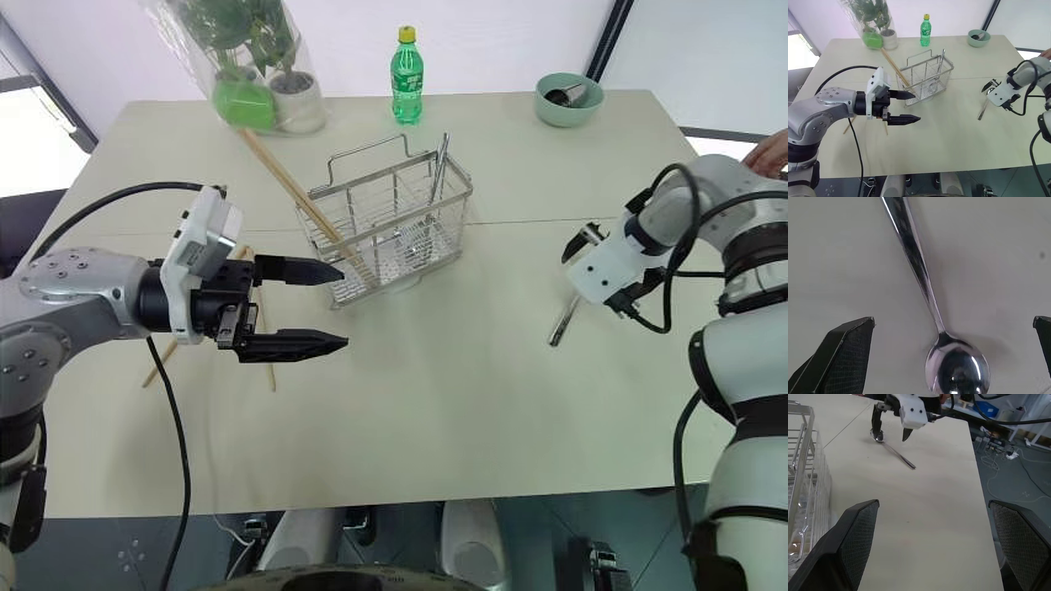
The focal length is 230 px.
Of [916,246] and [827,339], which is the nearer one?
[827,339]

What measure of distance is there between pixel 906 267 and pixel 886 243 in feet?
0.05

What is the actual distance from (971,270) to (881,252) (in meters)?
0.05

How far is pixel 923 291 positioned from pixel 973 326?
40mm

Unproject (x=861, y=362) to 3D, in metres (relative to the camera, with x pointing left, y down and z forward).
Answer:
(0.021, 0.024, 0.083)

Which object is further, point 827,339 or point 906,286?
point 906,286

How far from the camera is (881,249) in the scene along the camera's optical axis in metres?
0.11

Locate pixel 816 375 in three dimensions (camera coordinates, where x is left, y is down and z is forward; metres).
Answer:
(0.027, 0.021, 0.059)

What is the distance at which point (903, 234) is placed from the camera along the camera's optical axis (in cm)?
11.0

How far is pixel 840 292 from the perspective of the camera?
4.62 inches

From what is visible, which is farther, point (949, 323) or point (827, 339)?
point (949, 323)

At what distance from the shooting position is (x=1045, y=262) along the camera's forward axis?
5.41 inches

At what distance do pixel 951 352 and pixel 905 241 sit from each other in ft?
0.21

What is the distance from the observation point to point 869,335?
9.4 cm

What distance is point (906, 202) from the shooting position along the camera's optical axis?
107 millimetres

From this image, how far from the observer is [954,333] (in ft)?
0.46

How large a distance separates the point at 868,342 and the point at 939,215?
6.9 cm

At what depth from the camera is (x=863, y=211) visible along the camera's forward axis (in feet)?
0.35

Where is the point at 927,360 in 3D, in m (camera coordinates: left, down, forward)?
(-0.005, 0.038, 0.134)

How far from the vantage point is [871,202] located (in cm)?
10.5
